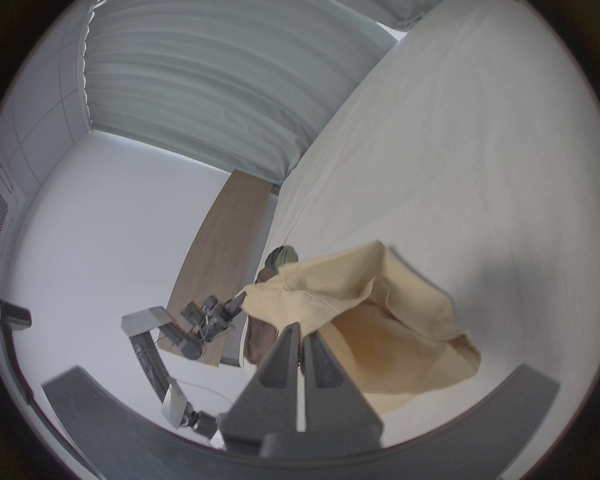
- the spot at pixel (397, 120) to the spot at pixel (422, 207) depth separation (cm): 9.9
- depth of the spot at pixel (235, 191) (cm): 126.9
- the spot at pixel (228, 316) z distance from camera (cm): 39.4
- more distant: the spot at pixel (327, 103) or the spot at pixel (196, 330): spot at pixel (327, 103)
